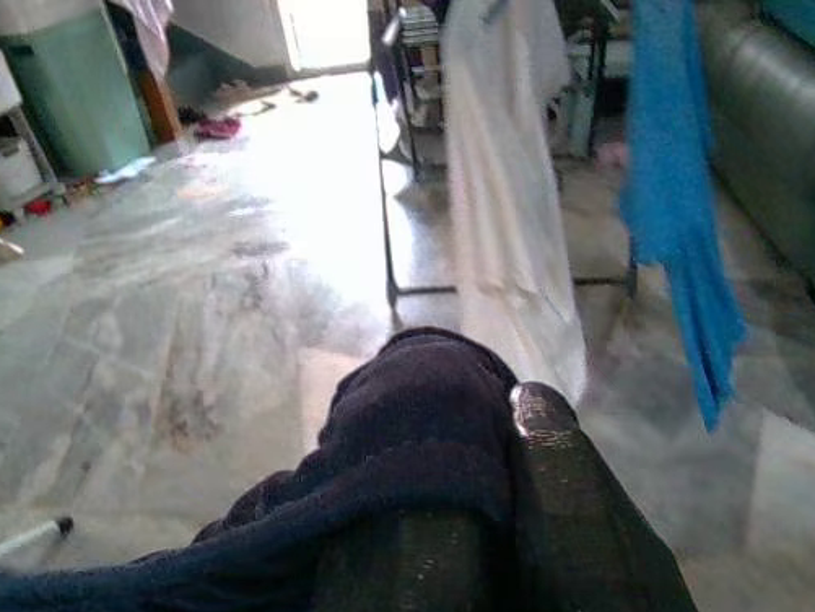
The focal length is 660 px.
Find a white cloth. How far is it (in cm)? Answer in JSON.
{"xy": [506, 65], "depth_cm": 85.0}
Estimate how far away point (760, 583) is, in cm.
92.2
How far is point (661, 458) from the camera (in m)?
1.106
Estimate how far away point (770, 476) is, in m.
1.052
